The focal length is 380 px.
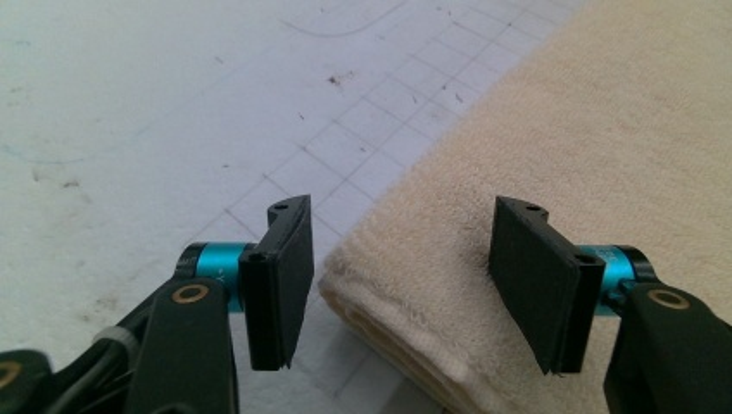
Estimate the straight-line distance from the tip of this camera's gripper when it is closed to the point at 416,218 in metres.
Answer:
0.007

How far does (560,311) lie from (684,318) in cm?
1.8

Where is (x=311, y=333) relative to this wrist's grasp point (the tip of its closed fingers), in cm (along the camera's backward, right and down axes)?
(-0.2, -2.6, 3.2)

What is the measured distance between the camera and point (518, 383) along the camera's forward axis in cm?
8.7

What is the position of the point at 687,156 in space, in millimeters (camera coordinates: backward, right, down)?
(-161, 139, -22)

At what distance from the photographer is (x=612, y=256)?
0.257 feet

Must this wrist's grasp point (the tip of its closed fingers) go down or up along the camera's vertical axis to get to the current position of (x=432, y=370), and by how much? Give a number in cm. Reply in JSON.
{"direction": "down", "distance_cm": 3.1}

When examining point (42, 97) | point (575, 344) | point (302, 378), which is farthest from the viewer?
point (42, 97)

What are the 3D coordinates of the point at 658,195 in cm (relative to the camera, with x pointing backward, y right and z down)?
(-14.2, 11.2, -0.4)

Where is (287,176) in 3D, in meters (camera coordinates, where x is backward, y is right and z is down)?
(-0.146, -0.031, -0.012)

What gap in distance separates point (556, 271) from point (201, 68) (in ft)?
0.57

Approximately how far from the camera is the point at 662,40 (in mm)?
202

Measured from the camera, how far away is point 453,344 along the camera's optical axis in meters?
0.09

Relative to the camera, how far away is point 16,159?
0.14 meters

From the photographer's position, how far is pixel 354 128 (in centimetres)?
16.1

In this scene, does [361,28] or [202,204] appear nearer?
[202,204]

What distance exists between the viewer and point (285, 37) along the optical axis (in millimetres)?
192

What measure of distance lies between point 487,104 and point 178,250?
0.14 m

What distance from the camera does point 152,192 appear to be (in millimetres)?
140

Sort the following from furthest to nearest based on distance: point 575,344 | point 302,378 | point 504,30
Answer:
point 504,30, point 302,378, point 575,344

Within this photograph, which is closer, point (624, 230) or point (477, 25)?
point (624, 230)

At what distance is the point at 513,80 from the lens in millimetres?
179

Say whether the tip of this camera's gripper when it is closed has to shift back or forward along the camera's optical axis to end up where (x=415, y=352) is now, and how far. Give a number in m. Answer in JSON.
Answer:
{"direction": "back", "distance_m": 0.020}

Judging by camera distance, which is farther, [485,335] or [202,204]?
[202,204]

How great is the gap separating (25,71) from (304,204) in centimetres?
17.2

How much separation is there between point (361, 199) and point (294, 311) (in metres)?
0.07

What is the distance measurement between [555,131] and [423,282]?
4.27 inches
